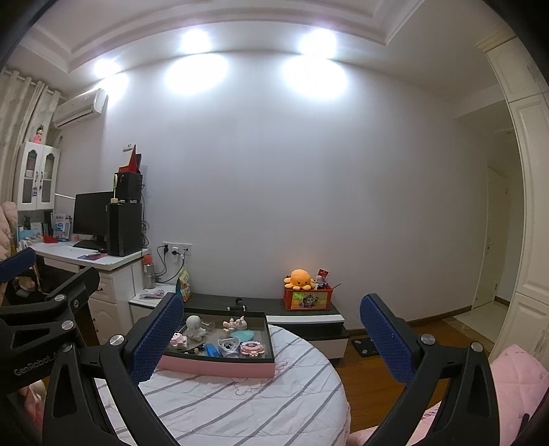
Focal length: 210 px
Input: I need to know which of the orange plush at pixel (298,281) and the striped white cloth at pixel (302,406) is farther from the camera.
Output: The orange plush.
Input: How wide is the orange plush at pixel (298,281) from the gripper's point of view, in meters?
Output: 0.186 m.
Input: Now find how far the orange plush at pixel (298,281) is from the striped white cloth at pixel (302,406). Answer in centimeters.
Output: 109.9 cm.
